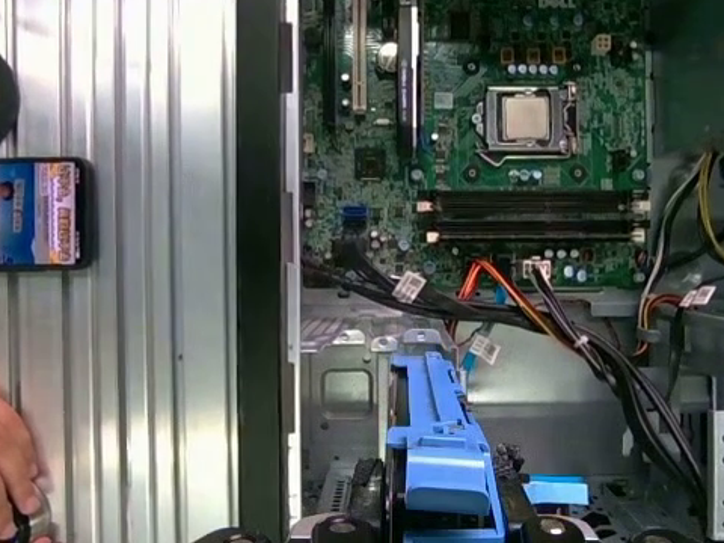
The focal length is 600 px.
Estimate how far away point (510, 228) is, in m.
0.410
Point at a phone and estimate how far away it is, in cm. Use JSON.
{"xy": [9, 214], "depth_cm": 41.8}
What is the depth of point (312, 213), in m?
0.412
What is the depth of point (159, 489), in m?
0.433
